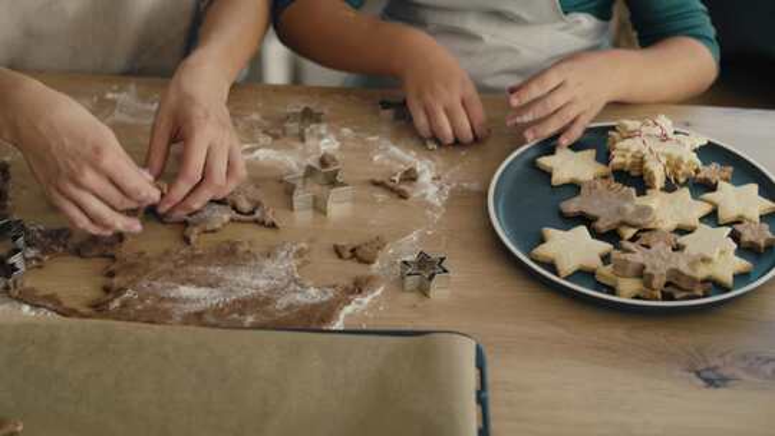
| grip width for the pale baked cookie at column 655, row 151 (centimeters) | 8.9 |
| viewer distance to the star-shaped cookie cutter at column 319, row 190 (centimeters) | 122.1 |
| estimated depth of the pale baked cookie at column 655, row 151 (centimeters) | 124.5 |
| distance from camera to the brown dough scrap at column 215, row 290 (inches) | 44.4 |
